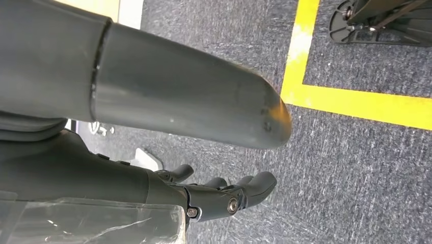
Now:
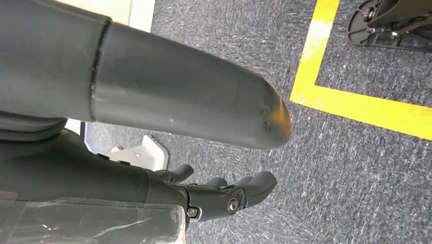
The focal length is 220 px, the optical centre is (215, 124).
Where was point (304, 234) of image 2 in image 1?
[305, 233]
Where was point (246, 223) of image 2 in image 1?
[246, 229]
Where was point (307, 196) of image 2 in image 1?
[304, 195]
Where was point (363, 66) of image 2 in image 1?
[346, 62]
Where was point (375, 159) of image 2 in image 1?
[366, 151]
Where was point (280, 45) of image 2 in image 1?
[266, 49]
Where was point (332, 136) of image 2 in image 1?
[324, 132]
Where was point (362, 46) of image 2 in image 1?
[344, 43]
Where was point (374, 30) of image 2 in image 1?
[353, 28]
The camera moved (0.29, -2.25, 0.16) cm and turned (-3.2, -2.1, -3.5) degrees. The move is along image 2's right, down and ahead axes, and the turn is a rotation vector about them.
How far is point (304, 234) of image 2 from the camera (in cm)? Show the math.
Same point in image 1: (305, 233)
Lens distortion: small
Without the rotation = (305, 233) rotated by (3.2, 2.1, 3.5) degrees = (306, 225)
Disparity in y = 225 − 234 = -9 px, too small to triangulate
Depth by eye ≈ 58.8 cm
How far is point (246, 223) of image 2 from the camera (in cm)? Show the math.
Same point in image 1: (246, 229)
Lens distortion: small
Without the rotation = (246, 229) rotated by (3.2, 2.1, 3.5) degrees = (247, 217)
Disparity in y = 217 − 223 = -6 px, too small to triangulate
Depth by eye ≈ 72.5 cm
